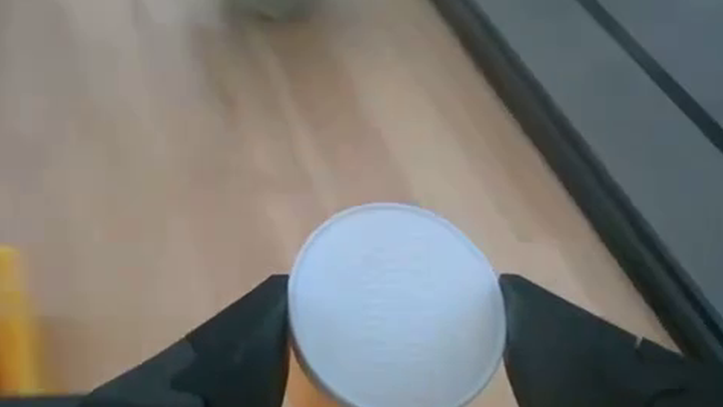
est. distance the white cap at [397, 308] to the point at [0, 284] (inches): 7.9
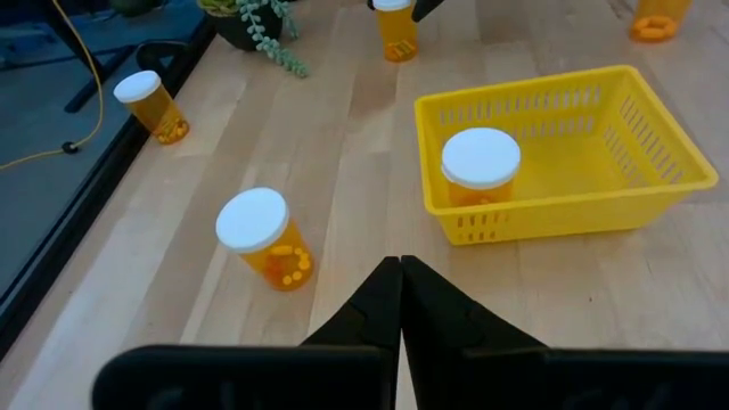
est. distance the point at [410, 244] to the pill bottle at [268, 238] (inches): 4.1
